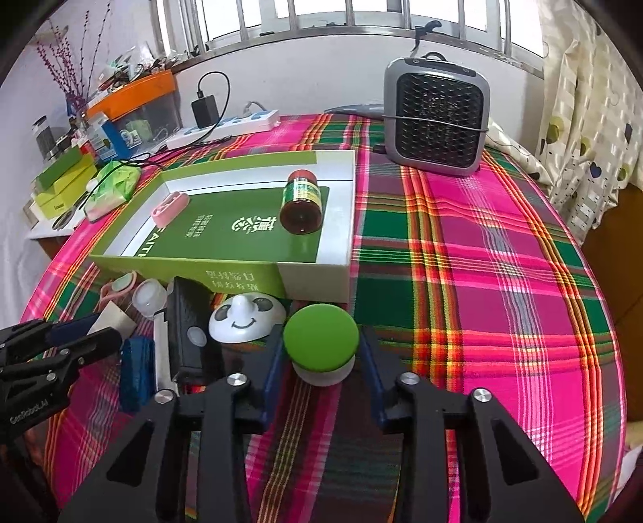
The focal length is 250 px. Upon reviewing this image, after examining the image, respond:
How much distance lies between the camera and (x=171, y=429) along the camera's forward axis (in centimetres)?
5.2

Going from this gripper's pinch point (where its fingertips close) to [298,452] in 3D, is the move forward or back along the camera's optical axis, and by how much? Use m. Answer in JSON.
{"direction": "back", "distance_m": 0.033}

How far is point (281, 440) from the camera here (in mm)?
101

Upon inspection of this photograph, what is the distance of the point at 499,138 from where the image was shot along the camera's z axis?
0.299 m

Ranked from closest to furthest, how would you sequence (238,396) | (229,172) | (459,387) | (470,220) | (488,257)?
(238,396) < (459,387) < (488,257) < (470,220) < (229,172)

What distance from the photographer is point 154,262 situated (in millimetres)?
144

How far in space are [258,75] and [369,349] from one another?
0.698m

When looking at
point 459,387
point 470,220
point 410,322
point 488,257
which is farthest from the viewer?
point 470,220

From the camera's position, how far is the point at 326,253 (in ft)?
0.578

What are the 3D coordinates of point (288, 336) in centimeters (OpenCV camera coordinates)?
(-1.4, 3.0, 10.7)

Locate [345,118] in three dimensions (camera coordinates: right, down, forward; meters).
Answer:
(0.049, -0.292, 0.413)

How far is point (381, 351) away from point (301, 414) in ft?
0.178

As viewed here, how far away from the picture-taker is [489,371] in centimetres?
10.9

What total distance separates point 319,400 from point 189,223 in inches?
7.93

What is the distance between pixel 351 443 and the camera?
0.097 m

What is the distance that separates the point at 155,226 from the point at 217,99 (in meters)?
0.560

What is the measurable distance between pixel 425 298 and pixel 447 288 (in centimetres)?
2.0

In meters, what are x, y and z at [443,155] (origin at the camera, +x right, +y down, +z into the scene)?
(0.132, -0.124, 0.222)

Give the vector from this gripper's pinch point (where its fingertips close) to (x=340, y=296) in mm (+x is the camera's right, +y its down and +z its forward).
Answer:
(11, -21, 16)

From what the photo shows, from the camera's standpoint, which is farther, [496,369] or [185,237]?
[185,237]

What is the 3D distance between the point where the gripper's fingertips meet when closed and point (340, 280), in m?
0.033

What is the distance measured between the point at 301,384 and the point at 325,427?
0.027 metres

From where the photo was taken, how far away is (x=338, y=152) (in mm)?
216

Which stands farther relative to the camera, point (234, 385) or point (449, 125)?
point (449, 125)

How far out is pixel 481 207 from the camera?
205 millimetres

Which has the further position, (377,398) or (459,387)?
(459,387)

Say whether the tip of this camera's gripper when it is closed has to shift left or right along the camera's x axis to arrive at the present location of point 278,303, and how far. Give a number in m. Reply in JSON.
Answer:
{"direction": "left", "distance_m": 0.025}
